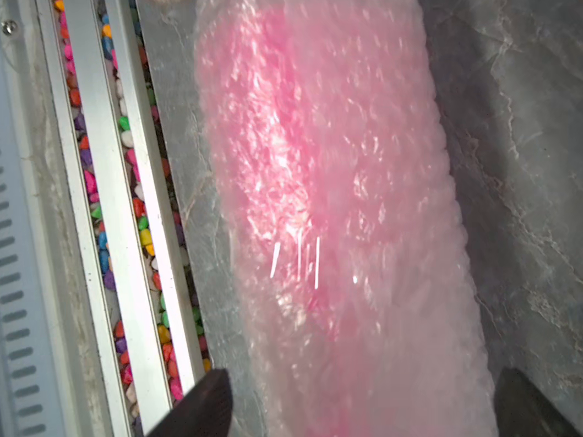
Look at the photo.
Need to know the nearer one: point 1,317 or point 544,353. Use a full sentence.
Between point 1,317 and point 544,353, the lens is nearest to point 544,353.
Please report the distance between the lens and point 180,14. Use inches. Use a full sentence.
The estimated depth of point 180,14 from the camera is 9.3 inches.
Where along the depth axis is point 150,378, counting from the camera (inches)? Use a full sentence.
Relative to the camera, point 150,378 sits at a depth of 9.8 inches.
Checking: how far is point 47,244 from my camera right now (inches)? Tell me briefly.
The image puts point 47,244 at a depth of 10.5 inches.
Camera distance of point 518,230 (inches)? Tell me briefly.
The image puts point 518,230 at a depth of 6.9 inches.
From the camera's point of view, is point 76,124 more than 21 inches away? Return a boolean.
false
